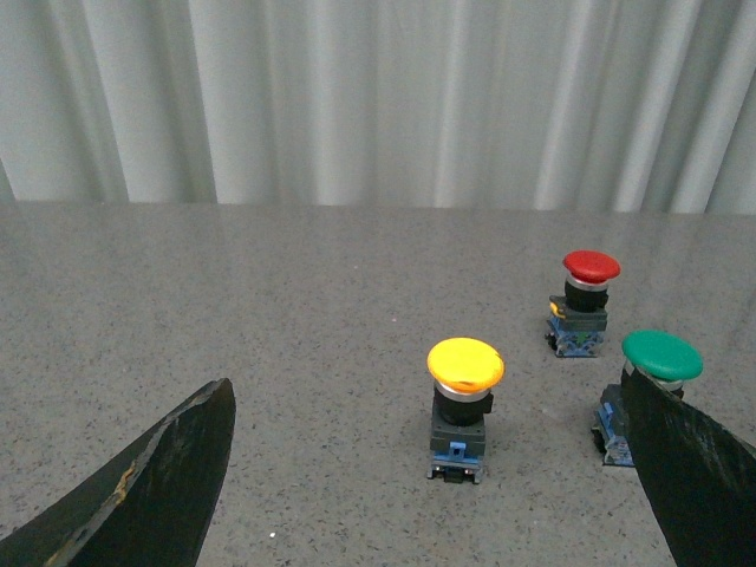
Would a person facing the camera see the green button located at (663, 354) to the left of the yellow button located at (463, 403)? yes
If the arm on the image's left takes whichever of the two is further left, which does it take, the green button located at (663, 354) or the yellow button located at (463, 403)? the yellow button
